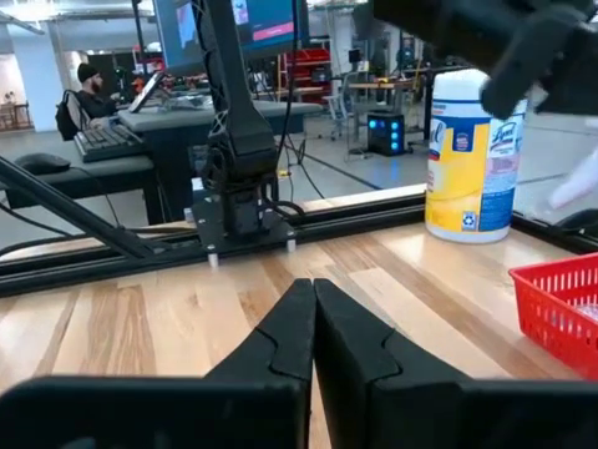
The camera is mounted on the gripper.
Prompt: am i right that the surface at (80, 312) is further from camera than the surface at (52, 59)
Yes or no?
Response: no

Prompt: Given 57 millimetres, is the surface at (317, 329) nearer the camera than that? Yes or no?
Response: no

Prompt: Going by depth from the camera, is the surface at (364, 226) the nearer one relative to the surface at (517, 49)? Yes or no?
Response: no

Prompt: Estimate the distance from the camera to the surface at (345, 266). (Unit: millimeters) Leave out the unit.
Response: 496

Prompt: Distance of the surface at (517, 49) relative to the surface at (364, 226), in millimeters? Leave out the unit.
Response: 398

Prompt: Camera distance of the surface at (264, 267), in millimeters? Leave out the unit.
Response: 504

